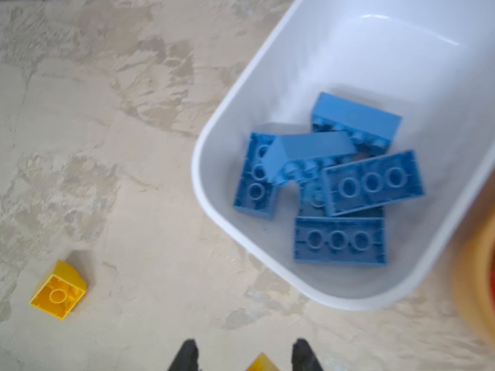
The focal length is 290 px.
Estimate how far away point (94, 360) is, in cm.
25.4
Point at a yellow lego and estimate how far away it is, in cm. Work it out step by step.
Pixel: (61, 288)
Endpoints: (43, 279), (75, 304)
Span in the image = sqrt((75 - 43)**2 + (304 - 279)**2) = 41 px
Real span ~ 3.4 cm
Depth = focal length * real span / span in the image = 290 * 3.4 / 41 = 24.0 cm
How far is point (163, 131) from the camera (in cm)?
29.8
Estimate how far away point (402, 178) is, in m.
0.199
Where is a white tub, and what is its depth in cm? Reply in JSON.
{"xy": [431, 32], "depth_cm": 24.8}
